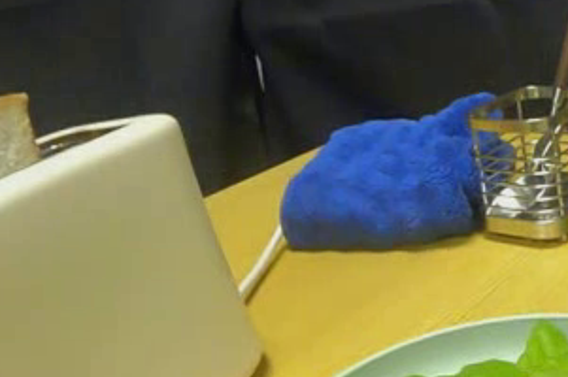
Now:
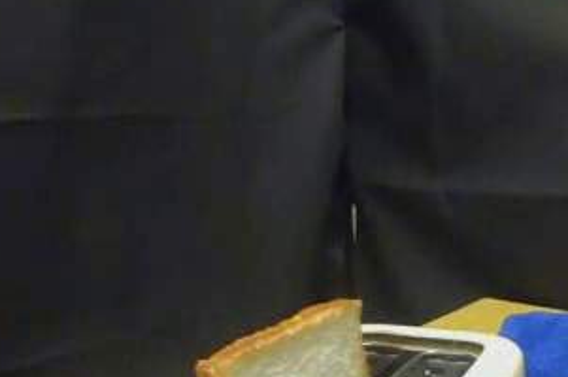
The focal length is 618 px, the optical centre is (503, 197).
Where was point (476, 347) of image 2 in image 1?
[129, 122]
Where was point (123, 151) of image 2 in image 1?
[13, 42]
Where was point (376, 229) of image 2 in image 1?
[275, 75]
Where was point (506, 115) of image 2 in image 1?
out of view
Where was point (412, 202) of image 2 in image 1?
[298, 45]
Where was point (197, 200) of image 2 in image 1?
[89, 75]
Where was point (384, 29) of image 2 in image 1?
out of view
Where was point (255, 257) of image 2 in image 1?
hidden
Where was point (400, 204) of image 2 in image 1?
[289, 49]
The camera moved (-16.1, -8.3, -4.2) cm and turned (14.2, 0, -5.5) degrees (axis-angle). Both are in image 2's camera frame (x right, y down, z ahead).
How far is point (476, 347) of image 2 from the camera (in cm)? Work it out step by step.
In image 1: (129, 122)
Lens distortion: too large to triangulate
Estimated depth ≈ 30.2 cm
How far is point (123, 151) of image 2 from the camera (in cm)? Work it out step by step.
In image 1: (13, 42)
Lens distortion: too large to triangulate
Estimated depth ≈ 76.6 cm
